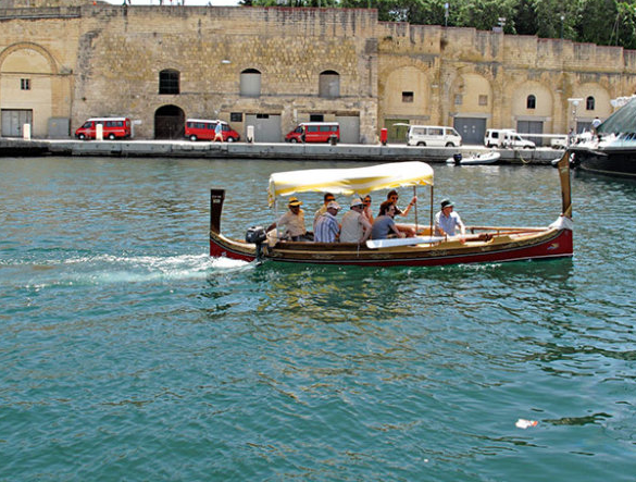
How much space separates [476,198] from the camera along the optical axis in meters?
25.5

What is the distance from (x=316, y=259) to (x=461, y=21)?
1752 inches

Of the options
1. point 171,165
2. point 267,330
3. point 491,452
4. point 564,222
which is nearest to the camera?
point 491,452

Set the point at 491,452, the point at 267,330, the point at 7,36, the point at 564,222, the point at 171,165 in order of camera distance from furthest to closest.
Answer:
the point at 7,36, the point at 171,165, the point at 564,222, the point at 267,330, the point at 491,452

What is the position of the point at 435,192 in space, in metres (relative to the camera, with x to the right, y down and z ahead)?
(3.94, -1.64, 26.33)

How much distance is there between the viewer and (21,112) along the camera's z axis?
4576 cm

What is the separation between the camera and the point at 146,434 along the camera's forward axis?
7.70 m

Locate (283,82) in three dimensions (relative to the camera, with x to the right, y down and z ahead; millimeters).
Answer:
(-2022, -9233, 45524)

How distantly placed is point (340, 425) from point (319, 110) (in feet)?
127

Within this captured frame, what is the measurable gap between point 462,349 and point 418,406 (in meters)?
1.99

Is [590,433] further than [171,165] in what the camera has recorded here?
No

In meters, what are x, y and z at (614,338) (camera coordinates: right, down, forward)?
(4.02, 1.32, 10.68)

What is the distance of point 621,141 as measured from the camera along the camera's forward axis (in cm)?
3518

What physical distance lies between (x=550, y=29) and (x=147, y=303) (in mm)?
48316

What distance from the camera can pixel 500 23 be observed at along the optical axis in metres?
50.5

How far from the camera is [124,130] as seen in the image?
43.5 meters

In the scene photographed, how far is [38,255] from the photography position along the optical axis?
49.7 ft

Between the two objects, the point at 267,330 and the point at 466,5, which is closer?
the point at 267,330

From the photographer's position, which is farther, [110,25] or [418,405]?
[110,25]

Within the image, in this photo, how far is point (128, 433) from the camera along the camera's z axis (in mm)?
7699

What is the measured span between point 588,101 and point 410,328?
43.6 metres

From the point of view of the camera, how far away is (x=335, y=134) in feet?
141

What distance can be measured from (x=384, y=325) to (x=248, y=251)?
3896 millimetres
